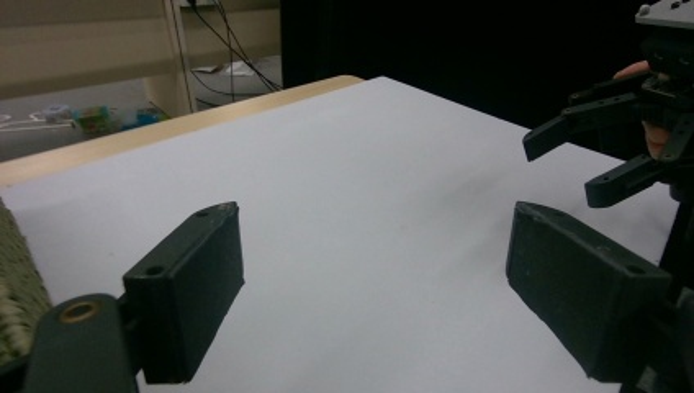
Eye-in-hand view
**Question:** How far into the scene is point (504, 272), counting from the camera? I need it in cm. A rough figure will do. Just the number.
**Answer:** 31

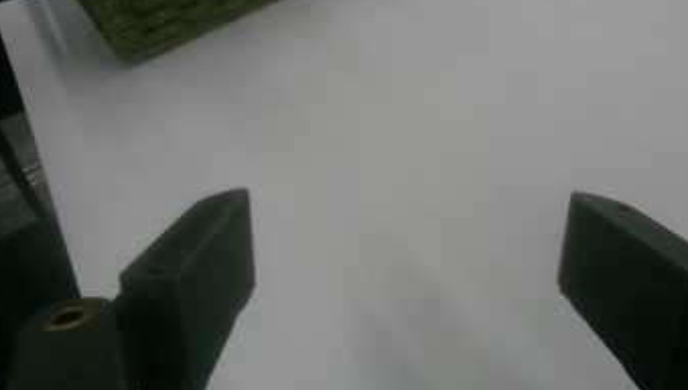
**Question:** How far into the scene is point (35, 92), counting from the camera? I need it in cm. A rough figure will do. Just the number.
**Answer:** 33

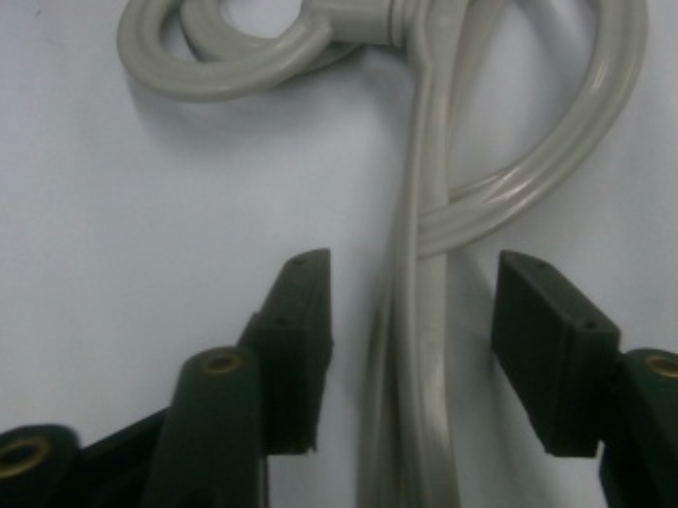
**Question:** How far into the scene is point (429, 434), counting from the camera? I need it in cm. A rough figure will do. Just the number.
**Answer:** 10

